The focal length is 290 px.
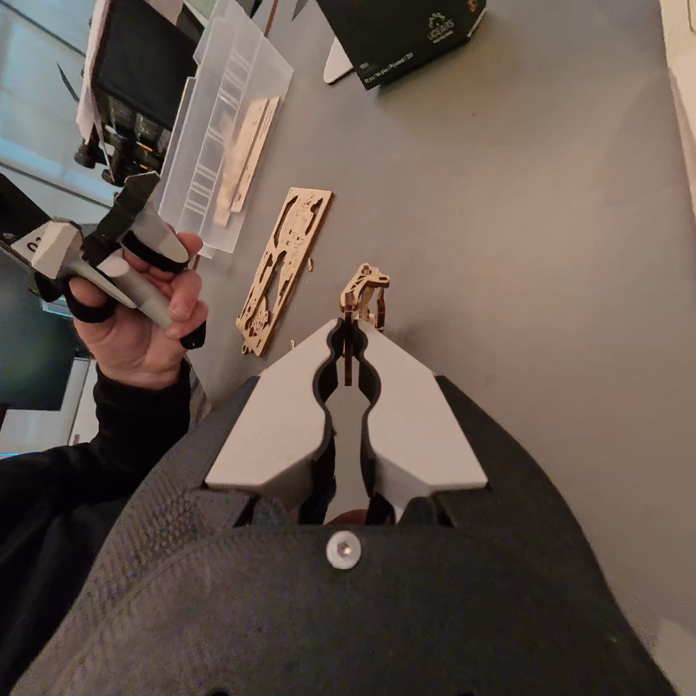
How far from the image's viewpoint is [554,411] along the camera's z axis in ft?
0.350

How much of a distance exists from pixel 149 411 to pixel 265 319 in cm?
16.5

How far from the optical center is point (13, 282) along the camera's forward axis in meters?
2.642

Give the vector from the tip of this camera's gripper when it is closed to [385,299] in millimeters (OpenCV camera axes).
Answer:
(23, -15, 31)

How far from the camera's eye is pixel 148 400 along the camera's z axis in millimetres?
309

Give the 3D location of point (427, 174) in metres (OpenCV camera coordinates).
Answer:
(0.048, -0.106, 0.179)

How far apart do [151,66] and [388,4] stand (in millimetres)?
589

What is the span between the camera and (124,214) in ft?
0.729

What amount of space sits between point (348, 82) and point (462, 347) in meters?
0.295

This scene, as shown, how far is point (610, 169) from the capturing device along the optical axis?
0.109 metres

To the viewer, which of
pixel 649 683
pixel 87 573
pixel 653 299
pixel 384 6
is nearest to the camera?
pixel 649 683

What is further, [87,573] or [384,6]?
[87,573]

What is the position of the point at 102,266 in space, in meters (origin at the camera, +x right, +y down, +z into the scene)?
(-0.207, -0.068, 0.246)

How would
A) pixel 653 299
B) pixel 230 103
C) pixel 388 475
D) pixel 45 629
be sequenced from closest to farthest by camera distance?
pixel 388 475 → pixel 653 299 → pixel 45 629 → pixel 230 103

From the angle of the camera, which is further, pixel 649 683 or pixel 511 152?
pixel 511 152

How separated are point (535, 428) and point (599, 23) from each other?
0.562 feet

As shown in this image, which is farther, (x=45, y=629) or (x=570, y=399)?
(x=45, y=629)

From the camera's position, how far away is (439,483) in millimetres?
64

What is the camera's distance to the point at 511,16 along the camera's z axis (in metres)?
0.156

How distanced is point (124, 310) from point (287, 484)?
10.77 inches

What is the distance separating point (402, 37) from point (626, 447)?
0.252 meters

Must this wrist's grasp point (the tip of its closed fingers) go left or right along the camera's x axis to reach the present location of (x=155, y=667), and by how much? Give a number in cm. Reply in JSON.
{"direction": "left", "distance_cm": 2.6}

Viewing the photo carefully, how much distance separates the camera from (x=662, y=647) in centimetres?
7.8

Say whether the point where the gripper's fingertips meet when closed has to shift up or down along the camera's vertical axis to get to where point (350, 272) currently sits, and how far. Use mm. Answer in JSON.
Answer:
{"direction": "up", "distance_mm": 41}

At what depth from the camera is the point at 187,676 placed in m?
0.037

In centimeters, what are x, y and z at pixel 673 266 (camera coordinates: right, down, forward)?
(10.2, -2.5, 9.2)

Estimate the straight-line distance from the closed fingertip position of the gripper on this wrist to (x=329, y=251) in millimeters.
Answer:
113
